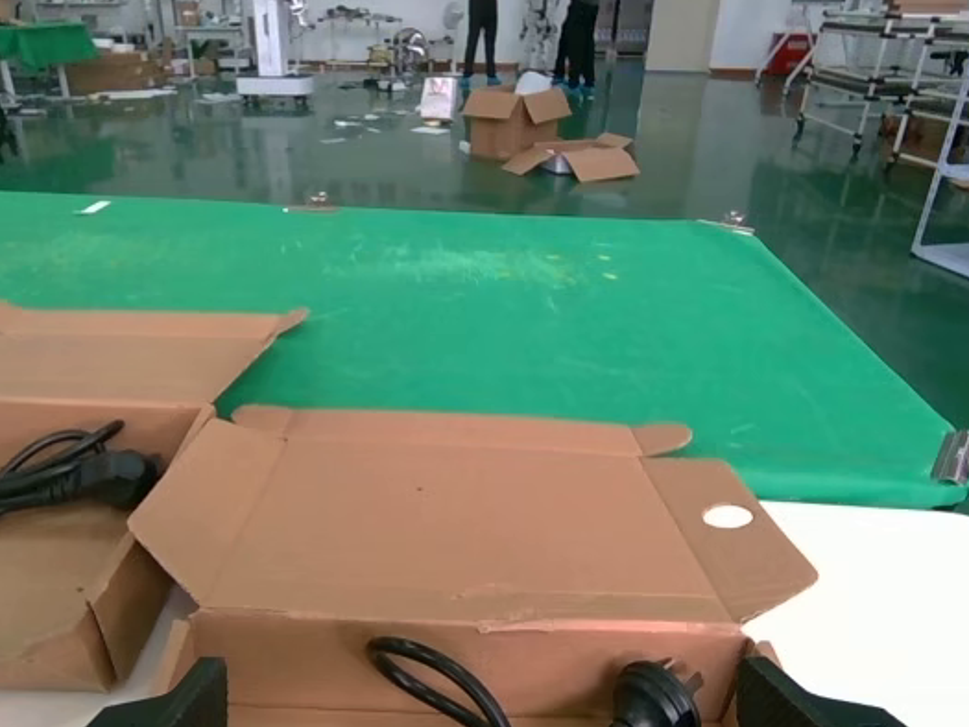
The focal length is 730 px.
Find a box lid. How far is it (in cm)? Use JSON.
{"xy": [482, 521], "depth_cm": 37.9}
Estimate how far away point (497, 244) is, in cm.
85.0
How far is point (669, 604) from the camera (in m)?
0.314
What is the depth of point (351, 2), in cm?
645.7
